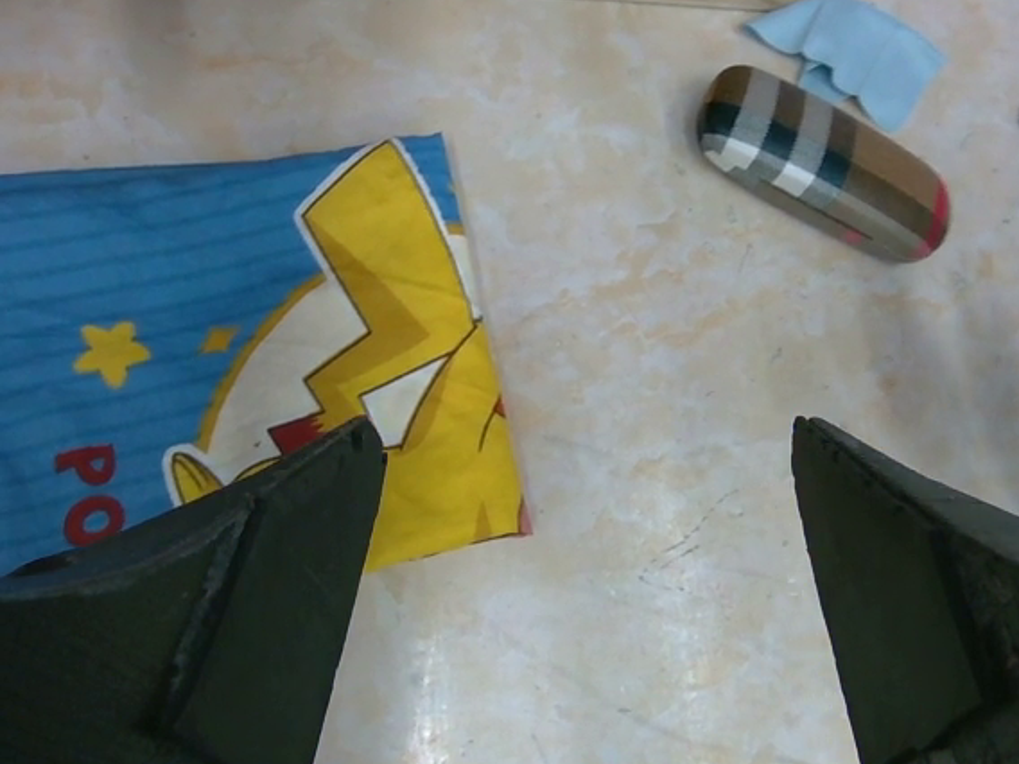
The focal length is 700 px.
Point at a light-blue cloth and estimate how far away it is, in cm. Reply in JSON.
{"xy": [863, 54], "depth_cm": 43.1}
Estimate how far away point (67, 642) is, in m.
0.061
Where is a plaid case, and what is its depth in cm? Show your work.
Location: (775, 138)
Edges: (706, 103), (947, 231)
Apparent span = √((947 - 706)² + (231 - 103)²) = 273 px
Real span ≈ 15.4 cm
Distance = focal length × real span / apparent span = 700 × 15.4 / 273 = 39.5 cm
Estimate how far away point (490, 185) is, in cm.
35.5
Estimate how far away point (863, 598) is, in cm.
11.1
